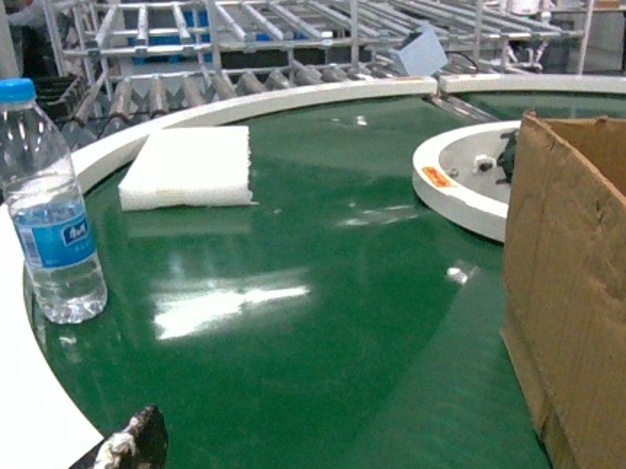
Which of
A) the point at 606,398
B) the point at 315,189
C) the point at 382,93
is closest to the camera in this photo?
the point at 606,398

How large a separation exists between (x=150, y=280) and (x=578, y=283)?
18.47 inches

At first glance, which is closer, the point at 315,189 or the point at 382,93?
the point at 315,189

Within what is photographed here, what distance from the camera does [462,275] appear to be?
2.089ft

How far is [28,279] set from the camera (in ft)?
1.981

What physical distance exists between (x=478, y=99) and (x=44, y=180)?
1216 millimetres

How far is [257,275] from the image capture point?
25.86 inches

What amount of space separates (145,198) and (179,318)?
12.05 inches

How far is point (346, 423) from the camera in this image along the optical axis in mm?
431

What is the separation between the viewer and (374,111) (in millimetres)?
1405

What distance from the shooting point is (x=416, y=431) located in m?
0.417

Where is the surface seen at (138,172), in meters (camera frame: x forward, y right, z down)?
(0.888, -0.250, -0.089)

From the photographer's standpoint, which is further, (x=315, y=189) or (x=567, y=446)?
(x=315, y=189)

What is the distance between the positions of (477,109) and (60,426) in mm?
1239

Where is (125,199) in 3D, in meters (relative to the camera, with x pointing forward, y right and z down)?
(0.835, -0.254, -0.046)

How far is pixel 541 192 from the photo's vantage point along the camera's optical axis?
382 millimetres

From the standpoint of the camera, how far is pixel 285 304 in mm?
596

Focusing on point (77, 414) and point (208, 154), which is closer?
point (77, 414)

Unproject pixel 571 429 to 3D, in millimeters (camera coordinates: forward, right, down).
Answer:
(319, 149, 112)

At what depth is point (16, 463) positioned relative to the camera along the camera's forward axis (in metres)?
0.351

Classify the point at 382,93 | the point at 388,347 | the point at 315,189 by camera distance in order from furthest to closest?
the point at 382,93
the point at 315,189
the point at 388,347

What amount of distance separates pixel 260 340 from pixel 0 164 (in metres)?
0.268

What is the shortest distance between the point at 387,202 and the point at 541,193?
18.61 inches
